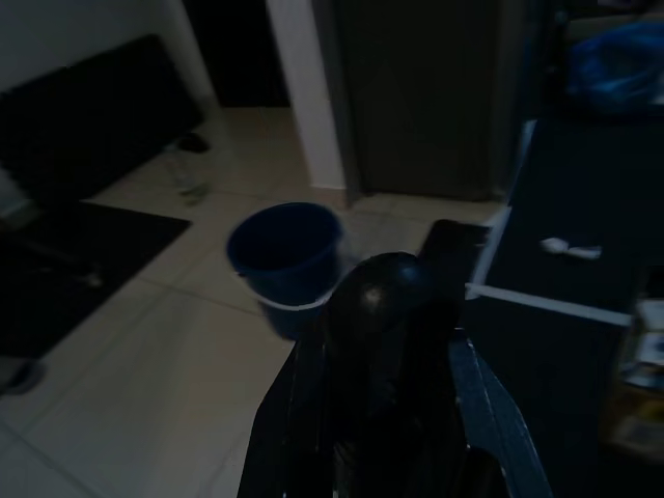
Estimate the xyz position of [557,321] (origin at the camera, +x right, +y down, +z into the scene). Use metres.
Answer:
(0.484, 0.148, 0.882)

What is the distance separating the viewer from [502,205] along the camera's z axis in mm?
1220

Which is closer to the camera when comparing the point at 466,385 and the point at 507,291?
the point at 466,385

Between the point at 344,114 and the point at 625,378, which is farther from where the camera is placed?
the point at 344,114

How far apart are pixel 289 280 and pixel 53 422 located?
627 millimetres

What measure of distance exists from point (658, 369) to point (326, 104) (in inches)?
36.83

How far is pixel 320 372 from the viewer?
0.244ft

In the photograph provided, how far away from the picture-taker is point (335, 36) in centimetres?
108.4

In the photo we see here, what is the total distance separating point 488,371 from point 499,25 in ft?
3.515

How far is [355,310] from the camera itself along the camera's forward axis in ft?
0.246

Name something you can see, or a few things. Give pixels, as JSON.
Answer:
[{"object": "blue bucket", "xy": [283, 254]}]

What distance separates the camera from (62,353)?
1083 mm

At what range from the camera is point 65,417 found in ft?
3.053

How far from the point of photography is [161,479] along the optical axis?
795 millimetres

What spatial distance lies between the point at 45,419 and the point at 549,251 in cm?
125.0

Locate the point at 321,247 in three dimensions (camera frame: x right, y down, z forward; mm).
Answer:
(-25, -9, 994)

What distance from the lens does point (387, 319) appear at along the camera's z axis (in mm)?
72

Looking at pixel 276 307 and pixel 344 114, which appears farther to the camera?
pixel 344 114
